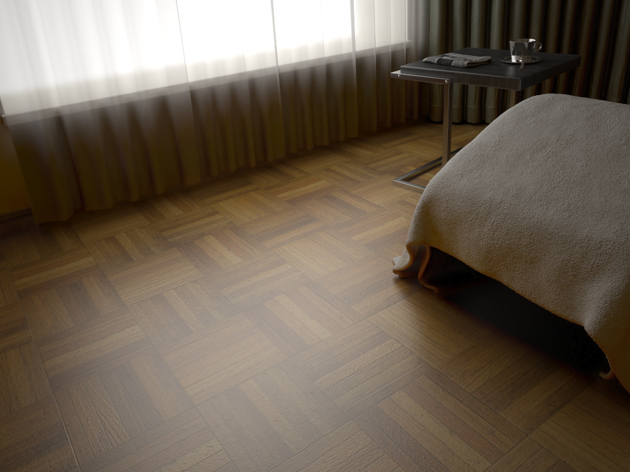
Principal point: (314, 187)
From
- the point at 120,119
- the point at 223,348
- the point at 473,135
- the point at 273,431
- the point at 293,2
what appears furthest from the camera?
the point at 473,135

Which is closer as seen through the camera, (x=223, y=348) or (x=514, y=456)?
(x=514, y=456)

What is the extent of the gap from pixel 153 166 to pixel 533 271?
5.35 ft

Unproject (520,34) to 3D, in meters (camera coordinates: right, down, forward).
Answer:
(1.09, -0.81, 2.87)

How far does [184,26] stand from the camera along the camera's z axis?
2.29 metres

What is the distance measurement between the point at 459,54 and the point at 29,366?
1881 millimetres

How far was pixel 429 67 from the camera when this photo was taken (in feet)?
6.96

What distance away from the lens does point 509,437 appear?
112 centimetres

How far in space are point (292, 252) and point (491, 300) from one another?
26.8 inches

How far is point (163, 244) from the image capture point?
2019 millimetres

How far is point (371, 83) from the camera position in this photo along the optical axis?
2909 mm

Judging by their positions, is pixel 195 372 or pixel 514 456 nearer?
pixel 514 456

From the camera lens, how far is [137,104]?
2240mm

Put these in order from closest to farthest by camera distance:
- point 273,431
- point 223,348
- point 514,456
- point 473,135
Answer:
point 514,456 → point 273,431 → point 223,348 → point 473,135

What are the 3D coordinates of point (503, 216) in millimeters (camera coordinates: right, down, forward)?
(454, 70, 1309)

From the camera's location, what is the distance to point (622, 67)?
2930 mm

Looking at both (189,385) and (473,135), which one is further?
(473,135)

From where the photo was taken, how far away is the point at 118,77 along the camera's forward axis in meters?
2.16

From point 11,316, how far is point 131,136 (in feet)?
2.87

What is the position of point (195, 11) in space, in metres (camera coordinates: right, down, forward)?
(-0.50, -0.73, 2.26)

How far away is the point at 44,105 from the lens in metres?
2.03

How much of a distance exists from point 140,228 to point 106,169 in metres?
0.29

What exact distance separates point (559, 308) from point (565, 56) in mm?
1331
